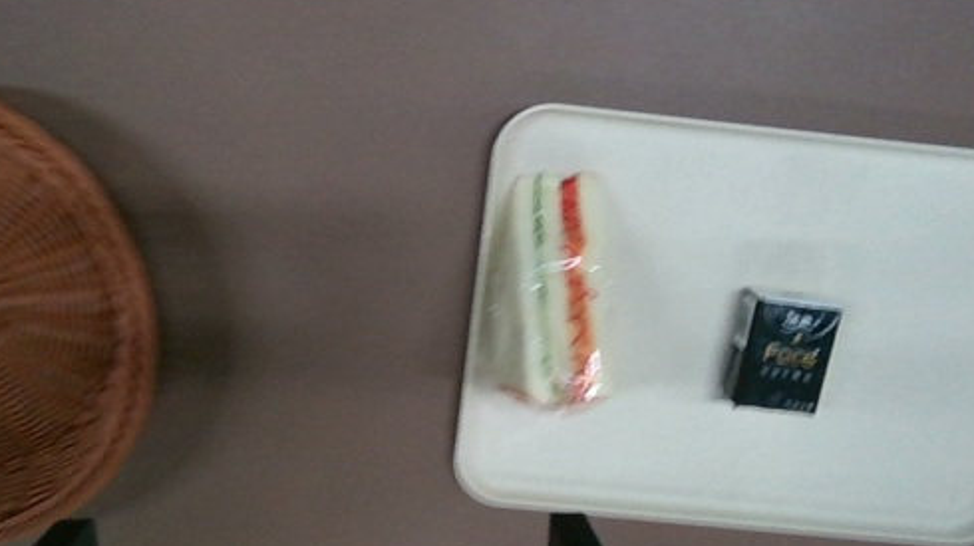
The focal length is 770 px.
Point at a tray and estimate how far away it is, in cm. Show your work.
Pixel: (931, 241)
Endpoints: (742, 527), (784, 132)
Size in pixels = √((784 − 742)² + (527 − 132)²) = 397 px
True size ≈ 26.8 cm
Depth = focal length × true size ÷ size in pixels = 770 × 26.8 ÷ 397 = 52.0 cm
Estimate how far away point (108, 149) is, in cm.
47.7
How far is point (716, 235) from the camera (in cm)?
48.2
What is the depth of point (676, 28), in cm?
45.6
